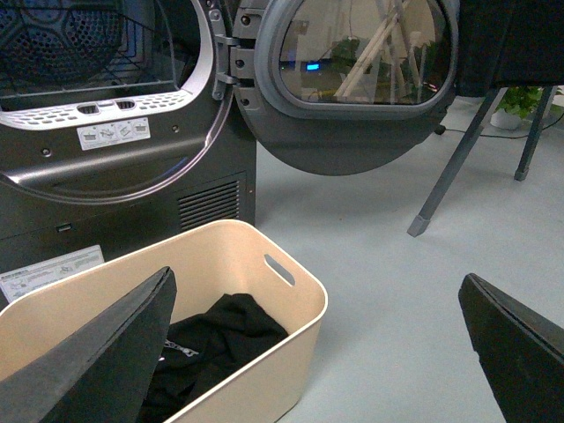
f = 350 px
What's the distance from my viewpoint to the black garment at 221,331? Use centimetres.
57.1 cm
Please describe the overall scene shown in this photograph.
A cream-coloured bin holding black fabric stands on a grey floor in front of a dark front-loading laundry machine. The machine has a round door with a transparent window, and metal-coloured legs and some green foliage are visible in the background. Two dark gripper fingers extend into the view from the left and right edges.
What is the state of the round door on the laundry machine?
Wide open
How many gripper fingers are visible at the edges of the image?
Two gripper fingers are visible.
